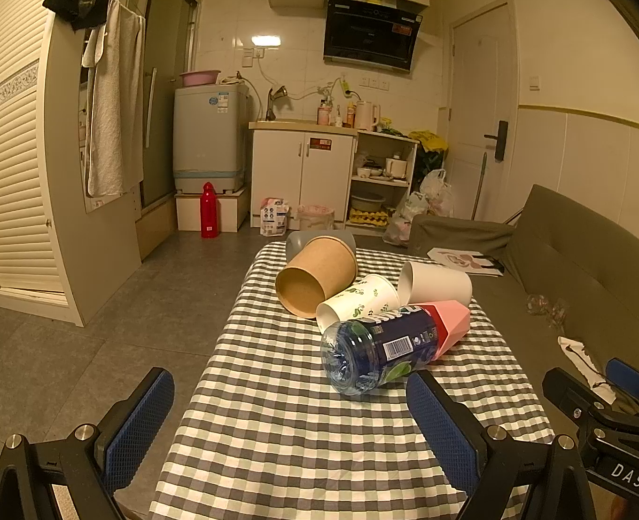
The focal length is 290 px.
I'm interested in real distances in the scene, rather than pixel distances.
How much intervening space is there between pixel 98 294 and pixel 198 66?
2002mm

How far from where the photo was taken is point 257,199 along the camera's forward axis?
6.654 feet

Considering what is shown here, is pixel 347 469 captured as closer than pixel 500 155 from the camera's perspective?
Yes

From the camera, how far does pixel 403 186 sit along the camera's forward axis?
2170mm

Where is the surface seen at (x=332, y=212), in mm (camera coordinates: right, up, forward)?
(86, 306, 1862)

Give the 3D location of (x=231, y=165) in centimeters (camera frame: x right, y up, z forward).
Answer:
(-57.5, 64.6, 181.1)

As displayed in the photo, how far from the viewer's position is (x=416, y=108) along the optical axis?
2130mm

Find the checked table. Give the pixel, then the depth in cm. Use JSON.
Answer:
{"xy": [291, 438], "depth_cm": 19.9}

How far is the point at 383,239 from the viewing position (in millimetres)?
2155

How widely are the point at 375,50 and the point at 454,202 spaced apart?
1.354 metres

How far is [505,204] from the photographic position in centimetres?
139.1

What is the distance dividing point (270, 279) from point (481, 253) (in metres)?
1.179

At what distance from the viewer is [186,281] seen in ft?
4.376

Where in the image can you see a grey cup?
(295, 243)

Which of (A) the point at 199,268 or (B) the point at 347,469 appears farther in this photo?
(A) the point at 199,268

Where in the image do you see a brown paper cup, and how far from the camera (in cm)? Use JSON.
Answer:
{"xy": [316, 276], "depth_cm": 33.1}

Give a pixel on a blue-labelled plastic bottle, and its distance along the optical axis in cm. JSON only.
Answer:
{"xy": [375, 351], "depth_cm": 23.1}

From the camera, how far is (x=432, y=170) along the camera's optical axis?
2087 mm

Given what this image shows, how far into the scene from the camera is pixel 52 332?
801 millimetres

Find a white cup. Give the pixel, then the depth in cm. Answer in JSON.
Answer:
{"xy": [436, 283], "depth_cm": 37.0}

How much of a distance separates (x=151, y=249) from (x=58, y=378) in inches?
42.60

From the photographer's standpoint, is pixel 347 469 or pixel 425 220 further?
pixel 425 220

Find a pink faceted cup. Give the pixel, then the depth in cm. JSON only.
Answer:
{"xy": [448, 325], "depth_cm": 27.8}
